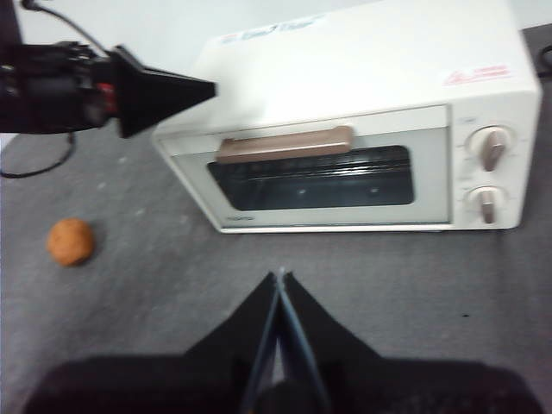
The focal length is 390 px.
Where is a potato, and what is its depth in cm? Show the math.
Location: (72, 241)
Opposite edges: (58, 221), (83, 261)
Span in the image = √((83 - 58)² + (261 - 221)²) = 47 px
Real span ≈ 7.3 cm
Depth = focal length · real span / span in the image = 390 · 7.3 / 47 = 60.6 cm
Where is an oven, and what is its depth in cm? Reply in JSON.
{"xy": [345, 128], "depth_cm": 35.2}
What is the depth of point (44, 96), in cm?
28.2
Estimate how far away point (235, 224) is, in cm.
52.4
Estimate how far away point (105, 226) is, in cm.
66.1
